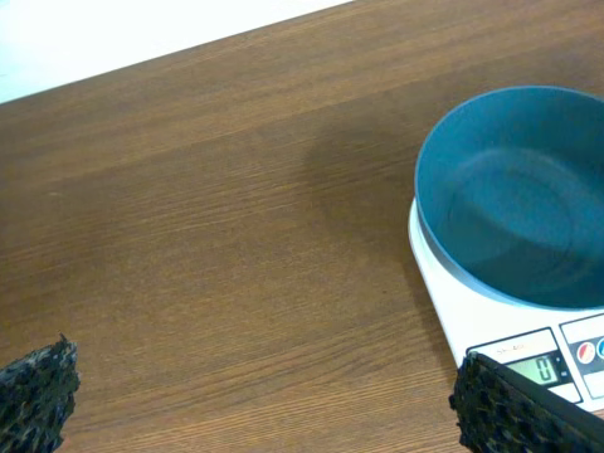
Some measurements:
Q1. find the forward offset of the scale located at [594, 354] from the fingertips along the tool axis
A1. Around 16.0 cm

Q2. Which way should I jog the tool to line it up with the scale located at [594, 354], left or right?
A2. Right

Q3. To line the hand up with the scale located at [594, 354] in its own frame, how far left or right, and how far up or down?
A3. Right 24.1 cm and down 14.6 cm

